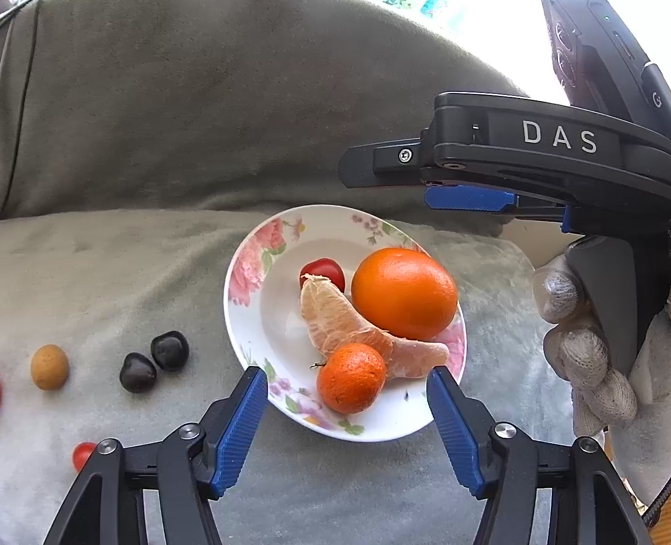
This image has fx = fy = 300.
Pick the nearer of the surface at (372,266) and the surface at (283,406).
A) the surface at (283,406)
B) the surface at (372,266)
A
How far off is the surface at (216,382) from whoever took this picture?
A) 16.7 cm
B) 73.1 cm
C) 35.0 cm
A
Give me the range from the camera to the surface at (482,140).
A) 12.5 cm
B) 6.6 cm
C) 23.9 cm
B
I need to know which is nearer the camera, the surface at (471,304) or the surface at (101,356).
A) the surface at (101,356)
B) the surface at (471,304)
A
